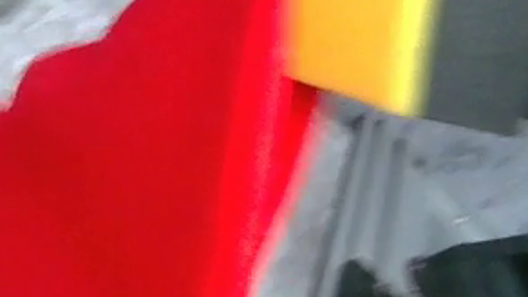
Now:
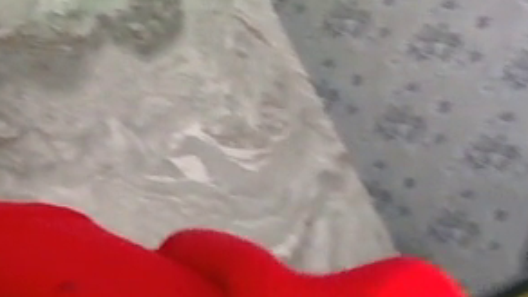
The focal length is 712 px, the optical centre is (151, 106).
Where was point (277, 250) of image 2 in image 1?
hidden
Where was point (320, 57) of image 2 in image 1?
out of view
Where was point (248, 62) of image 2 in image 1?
out of view
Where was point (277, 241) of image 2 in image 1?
hidden
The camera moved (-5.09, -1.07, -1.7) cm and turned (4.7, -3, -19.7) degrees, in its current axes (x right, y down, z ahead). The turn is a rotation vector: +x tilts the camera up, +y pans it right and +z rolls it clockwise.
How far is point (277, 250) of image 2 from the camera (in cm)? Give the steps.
Match in image 1: hidden, so can't triangulate
Depth by eye ≈ 51.8 cm
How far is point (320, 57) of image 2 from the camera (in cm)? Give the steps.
Match in image 1: out of view, so can't triangulate
Depth by eye ≈ 72.4 cm
